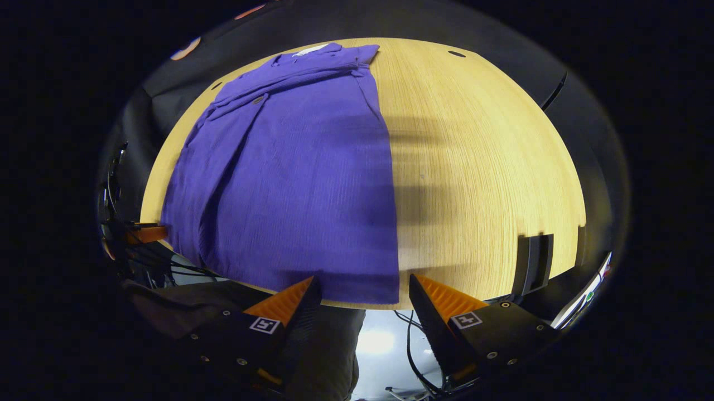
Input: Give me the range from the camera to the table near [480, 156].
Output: The table near [480, 156] sits about 16 centimetres away.
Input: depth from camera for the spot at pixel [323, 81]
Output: The spot at pixel [323, 81] sits about 22 centimetres away.
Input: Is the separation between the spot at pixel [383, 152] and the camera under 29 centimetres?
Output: Yes
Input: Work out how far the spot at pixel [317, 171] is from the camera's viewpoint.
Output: Somewhere near 17 centimetres.
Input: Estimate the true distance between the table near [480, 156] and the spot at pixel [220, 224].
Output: Somewhere around 31 centimetres.
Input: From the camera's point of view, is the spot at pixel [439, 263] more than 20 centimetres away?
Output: No
